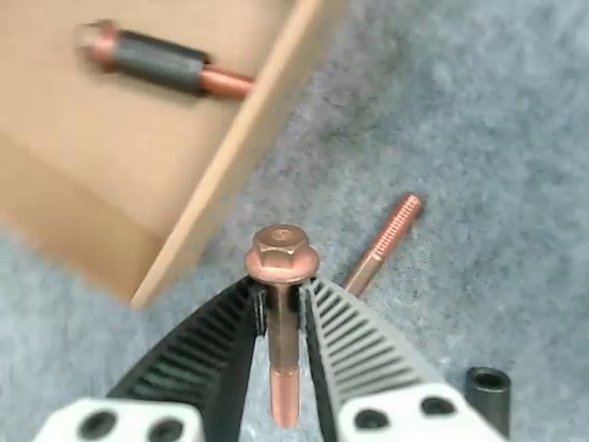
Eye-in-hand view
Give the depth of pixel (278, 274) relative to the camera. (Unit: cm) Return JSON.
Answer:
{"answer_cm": 11.9}
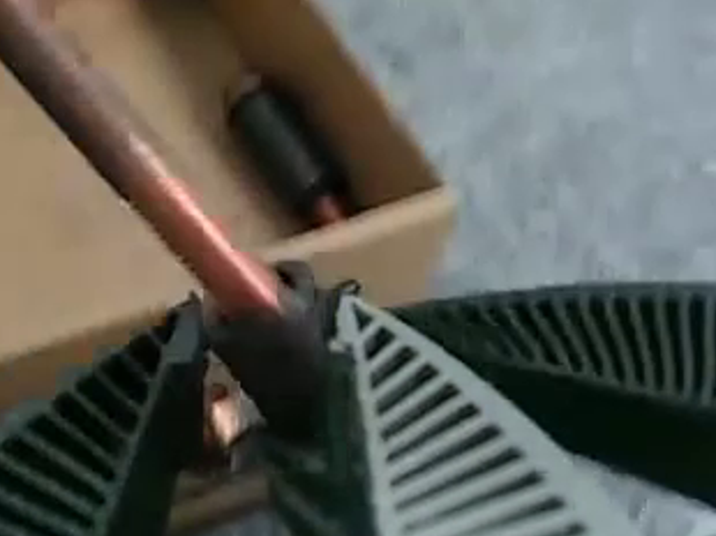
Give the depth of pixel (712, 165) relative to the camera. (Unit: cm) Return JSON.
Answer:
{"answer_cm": 33.7}
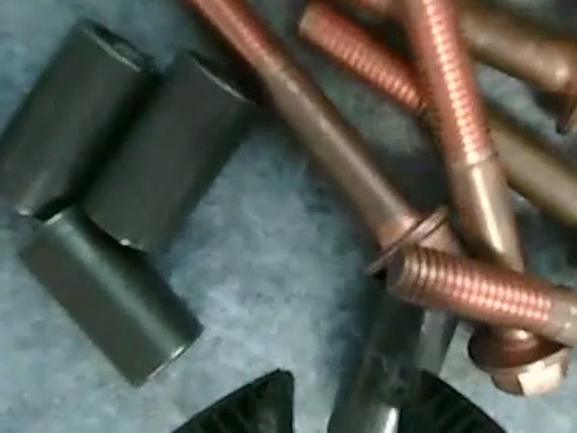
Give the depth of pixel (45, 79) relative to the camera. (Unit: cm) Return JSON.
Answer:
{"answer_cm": 12.7}
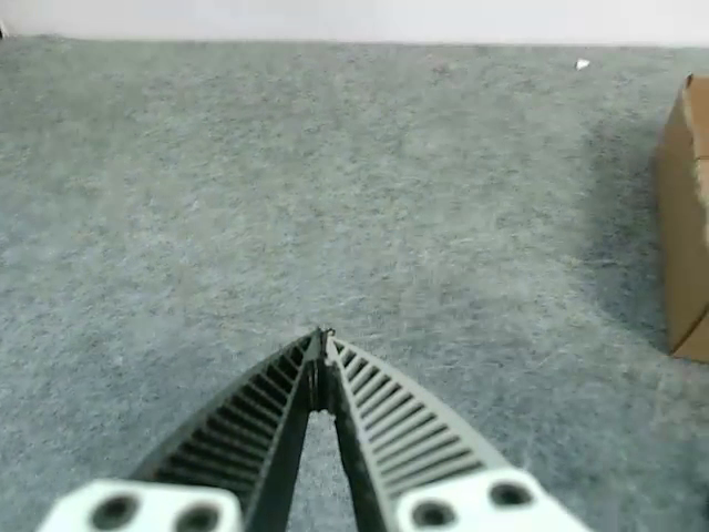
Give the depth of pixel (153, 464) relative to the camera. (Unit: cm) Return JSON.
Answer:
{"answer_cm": 8.3}
